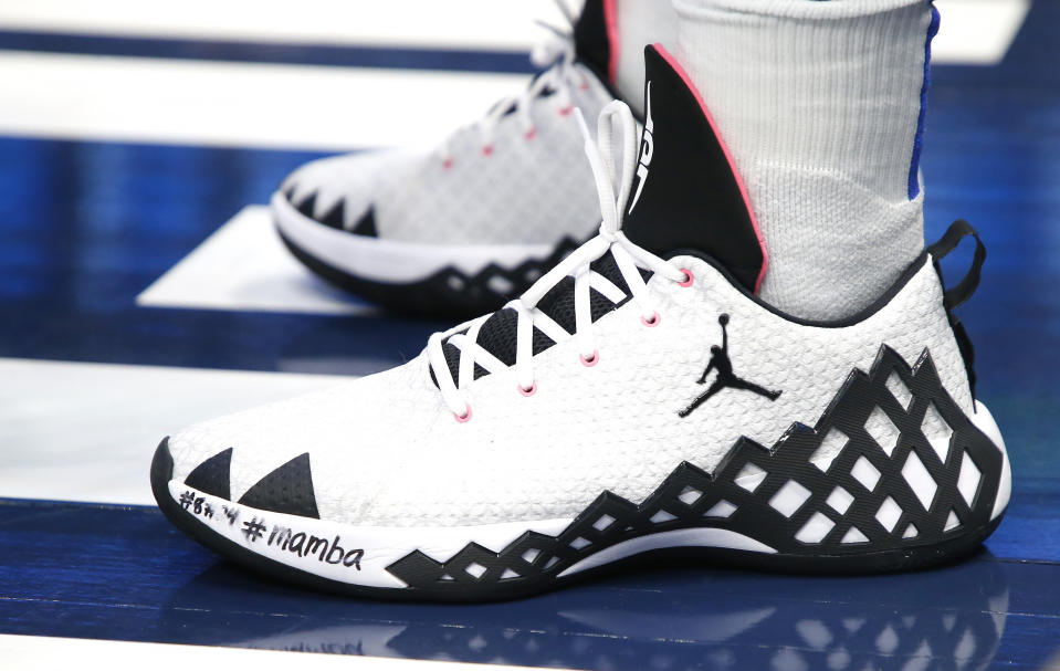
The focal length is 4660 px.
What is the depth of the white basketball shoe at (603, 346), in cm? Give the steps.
Edges: (150, 491), (998, 426)
Actual size across the line of sight: about 31.0 cm
Size in the image = sqrt((998 - 150)^2 + (491 - 426)^2) = 850 px
Distance = focal length * actual size / size in the image = 4660 * 31.0 / 850 = 170.0 cm
